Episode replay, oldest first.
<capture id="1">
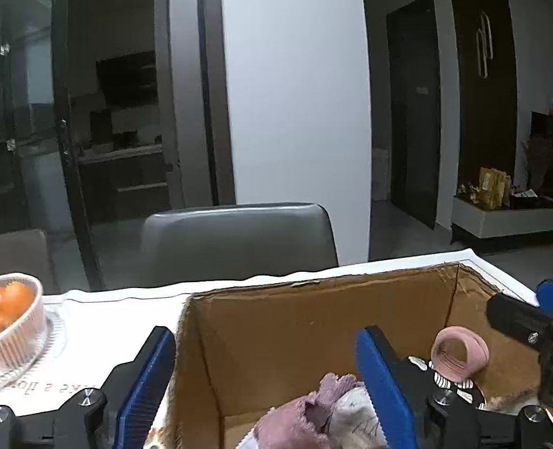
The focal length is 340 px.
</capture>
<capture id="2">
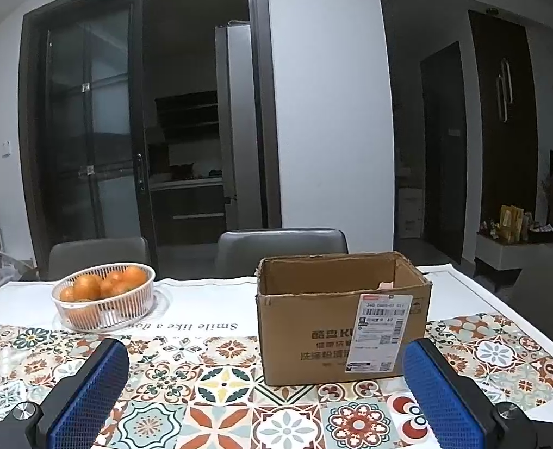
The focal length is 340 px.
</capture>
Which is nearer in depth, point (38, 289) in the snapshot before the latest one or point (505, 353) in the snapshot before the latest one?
point (505, 353) in the snapshot before the latest one
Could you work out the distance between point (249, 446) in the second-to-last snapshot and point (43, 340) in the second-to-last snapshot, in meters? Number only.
0.367
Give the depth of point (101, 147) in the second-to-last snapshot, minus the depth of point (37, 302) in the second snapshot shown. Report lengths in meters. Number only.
2.450
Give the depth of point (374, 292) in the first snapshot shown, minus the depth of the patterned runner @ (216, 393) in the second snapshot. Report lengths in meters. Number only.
-0.179
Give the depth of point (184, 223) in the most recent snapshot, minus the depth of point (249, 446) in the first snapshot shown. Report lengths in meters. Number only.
3.336
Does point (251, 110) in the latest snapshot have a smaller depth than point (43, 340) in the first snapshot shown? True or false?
false
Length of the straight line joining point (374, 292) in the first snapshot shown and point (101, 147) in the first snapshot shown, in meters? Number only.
3.633
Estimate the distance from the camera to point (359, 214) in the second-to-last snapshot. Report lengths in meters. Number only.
1.469
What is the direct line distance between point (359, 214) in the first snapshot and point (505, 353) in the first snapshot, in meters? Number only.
1.298
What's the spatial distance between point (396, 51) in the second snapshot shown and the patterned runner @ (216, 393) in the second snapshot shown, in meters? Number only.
3.908
